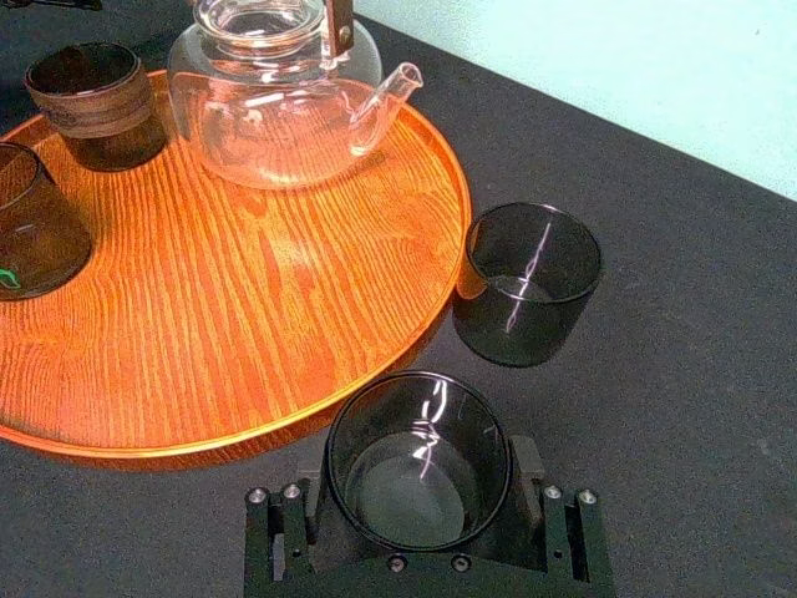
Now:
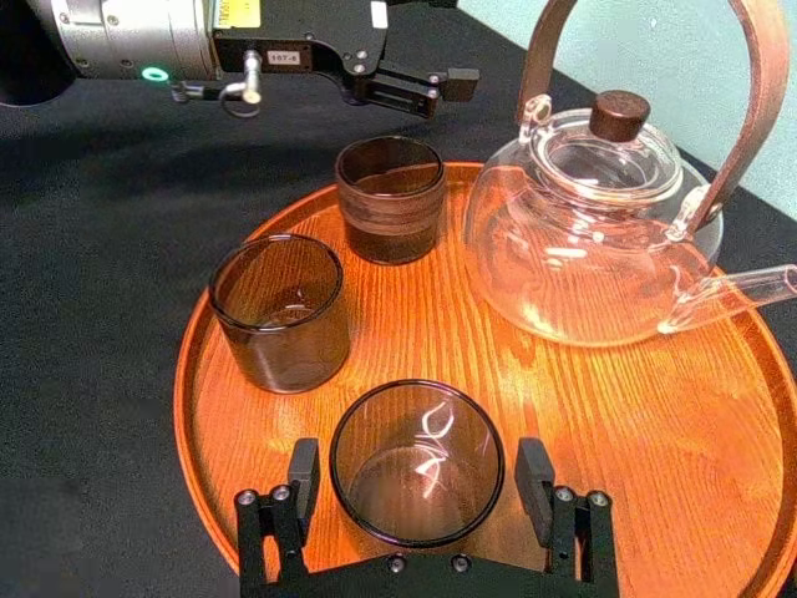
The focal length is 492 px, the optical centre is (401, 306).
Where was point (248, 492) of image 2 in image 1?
on the gripper
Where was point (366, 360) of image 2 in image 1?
[112, 250]
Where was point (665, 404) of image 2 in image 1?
[376, 212]
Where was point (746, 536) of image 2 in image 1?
[436, 279]
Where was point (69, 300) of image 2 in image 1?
out of view
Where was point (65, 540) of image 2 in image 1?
out of view
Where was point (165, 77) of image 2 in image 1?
out of view
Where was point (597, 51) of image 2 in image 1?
out of view
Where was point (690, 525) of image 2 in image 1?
[397, 285]
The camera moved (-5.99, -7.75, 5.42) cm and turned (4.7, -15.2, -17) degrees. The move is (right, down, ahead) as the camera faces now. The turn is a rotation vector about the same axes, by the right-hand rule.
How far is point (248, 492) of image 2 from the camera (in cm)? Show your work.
Same point in image 1: it moves with the camera, so can't triangulate
Estimated depth ≈ 15.1 cm
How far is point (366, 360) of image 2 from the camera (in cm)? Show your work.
Same point in image 1: (112, 250)
Lens distortion: small
Corrected for the turn = (112, 250) rotated by (-4.7, 15.2, 17) degrees = (287, 239)
Shift in y = 239 - 360 = -121 px
Pixels from centre = 239 - 306 = -67 px
Depth = (focal length · move down - pixels from centre · move ahead) / shift = (492 · (-7.75) - (-67) · 5.42) / (-121) = (-3813 - (-363.14)) / (-121) = -3449.86 / (-121) = 28.5 cm
